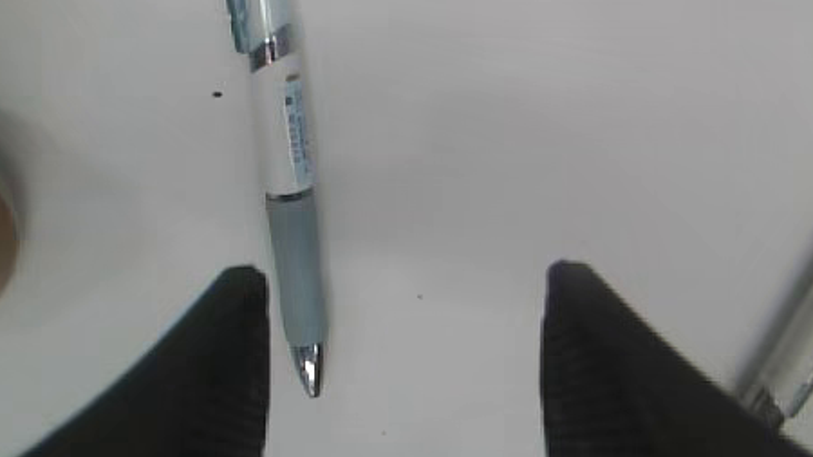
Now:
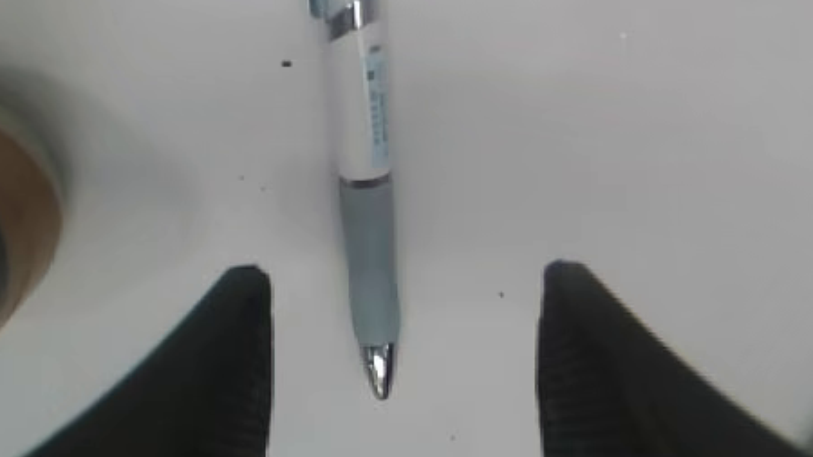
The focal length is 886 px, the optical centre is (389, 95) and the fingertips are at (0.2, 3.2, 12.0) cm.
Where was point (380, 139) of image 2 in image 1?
[300, 157]
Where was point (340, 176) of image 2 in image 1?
[266, 191]
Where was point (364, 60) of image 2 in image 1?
[282, 88]
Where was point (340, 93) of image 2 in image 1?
[263, 117]
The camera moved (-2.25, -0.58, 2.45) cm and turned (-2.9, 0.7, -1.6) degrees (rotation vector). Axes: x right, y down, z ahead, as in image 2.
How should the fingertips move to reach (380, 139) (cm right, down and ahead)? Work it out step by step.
Same point in image 1: (300, 157)
Lens distortion: small
With the camera's turn undone = (300, 157) rotated by (2.9, -0.7, 1.6) degrees = (288, 109)
Parallax in x = 288 − 380 = -92 px
Pixels from centre = 288 − 389 = -101 px
Depth = (focal length × move right − pixels from centre × move ahead) ÷ parallax = (886 × (-2.25) − (-101) × 2.45) ÷ (-92) = (-1993.5 − (-247.45)) ÷ (-92) = -1746.05 ÷ (-92) = 19.0 cm
Right of the camera = (x − centre x) × depth ÷ focal length = (380 − 389) × 19.0 ÷ 886 = -0.2 cm
Down from the camera = (y − centre y) × depth ÷ focal length = (139 − 95) × 19.0 ÷ 886 = 0.9 cm
From the fingertips = (right, down, depth) − fingertips = (-0.2, 0.9, 19.0) − (0.2, 3.2, 12.0) = (-0.4, -2.3, 7.0) cm
Would closing now pinch that exact spot? no
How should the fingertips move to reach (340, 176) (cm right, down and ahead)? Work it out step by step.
Same point in image 1: (266, 191)
Lens distortion: small
With the camera's turn undone = (266, 191) rotated by (2.9, -0.7, 1.6) degrees = (253, 142)
Parallax in x = 253 − 340 = -87 px
Pixels from centre = 253 − 389 = -136 px
Depth = (focal length × move right − pixels from centre × move ahead) ÷ parallax = (886 × (-2.25) − (-136) × 2.45) ÷ (-87) = (-1993.5 − (-333.2)) ÷ (-87) = -1660.3 ÷ (-87) = 19.1 cm
Right of the camera = (x − centre x) × depth ÷ focal length = (340 − 389) × 19.1 ÷ 886 = -1.1 cm
Down from the camera = (y − centre y) × depth ÷ focal length = (176 − 95) × 19.1 ÷ 886 = 1.7 cm
From the fingertips = (right, down, depth) − fingertips = (-1.1, 1.7, 19.1) − (0.2, 3.2, 12.0) = (-1.3, -1.5, 7.1) cm
Would closing now pinch that exact spot? no
